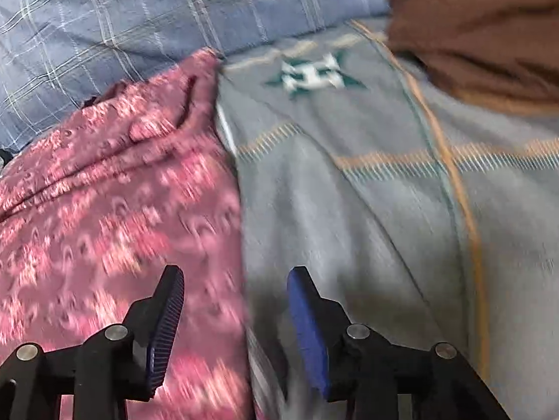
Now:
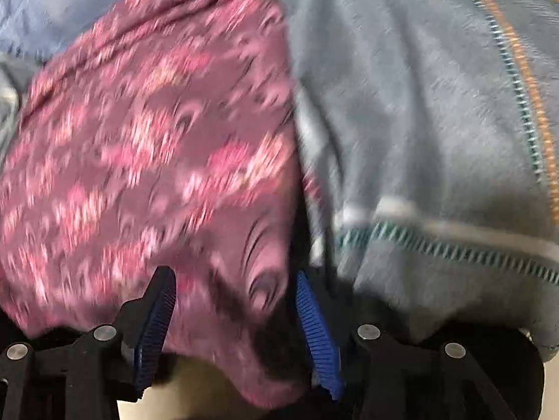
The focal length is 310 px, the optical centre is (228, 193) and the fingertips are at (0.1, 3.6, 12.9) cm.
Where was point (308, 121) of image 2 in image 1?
[260, 361]
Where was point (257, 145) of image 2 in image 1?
[215, 369]
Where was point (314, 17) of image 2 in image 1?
[271, 212]
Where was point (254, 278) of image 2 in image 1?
out of view
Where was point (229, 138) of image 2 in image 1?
[188, 345]
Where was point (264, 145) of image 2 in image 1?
[221, 372]
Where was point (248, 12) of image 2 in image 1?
[205, 187]
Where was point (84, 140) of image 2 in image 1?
[50, 297]
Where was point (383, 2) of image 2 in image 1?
[344, 195]
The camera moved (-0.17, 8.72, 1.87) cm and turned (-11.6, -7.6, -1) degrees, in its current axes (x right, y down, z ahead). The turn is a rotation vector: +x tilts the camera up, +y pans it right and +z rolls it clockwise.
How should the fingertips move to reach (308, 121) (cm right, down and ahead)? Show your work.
Same point in image 1: (260, 361)
Lens distortion: too large to triangulate
Depth: about 13.6 cm
Right of the camera: about 3.7 cm
Down from the camera: about -3.3 cm
Offset = (right, down, depth) - fingertips = (3.7, -3.3, 13.6) - (0.1, 3.6, 12.9) = (3.6, -6.9, 0.7) cm
Between the fingers? no
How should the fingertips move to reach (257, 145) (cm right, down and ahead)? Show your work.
Same point in image 1: (215, 369)
Lens distortion: too large to triangulate
Depth: about 14.8 cm
Right of the camera = (x - centre x) * depth / focal length = (257 - 228) * 14.8 / 310 = 1.4 cm
Down from the camera = (y - centre y) * depth / focal length = (145 - 193) * 14.8 / 310 = -2.3 cm
Offset = (right, down, depth) - fingertips = (1.4, -2.3, 14.8) - (0.1, 3.6, 12.9) = (1.3, -5.9, 1.9) cm
Between the fingers? no
